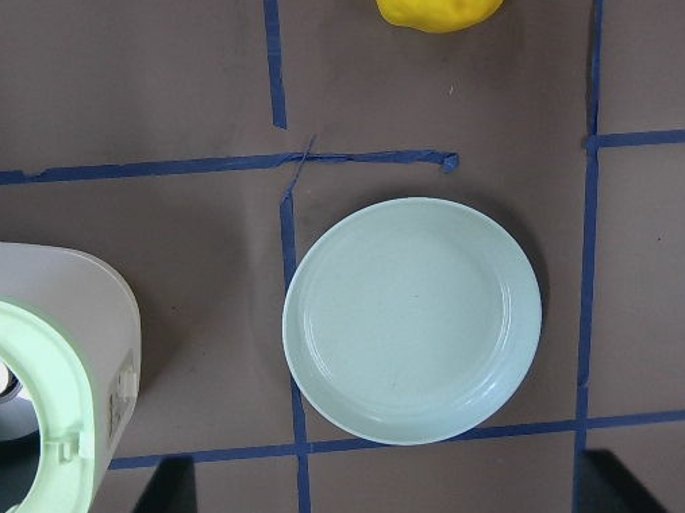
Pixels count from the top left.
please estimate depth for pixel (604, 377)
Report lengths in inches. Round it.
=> About 21 in.
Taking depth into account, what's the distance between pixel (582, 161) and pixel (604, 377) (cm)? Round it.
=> About 19 cm.
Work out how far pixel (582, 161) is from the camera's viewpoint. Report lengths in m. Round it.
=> About 0.48 m.
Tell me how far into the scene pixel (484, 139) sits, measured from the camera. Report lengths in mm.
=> About 474 mm.
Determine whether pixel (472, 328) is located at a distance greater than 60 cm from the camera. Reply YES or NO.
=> NO.
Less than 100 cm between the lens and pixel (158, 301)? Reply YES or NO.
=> YES.
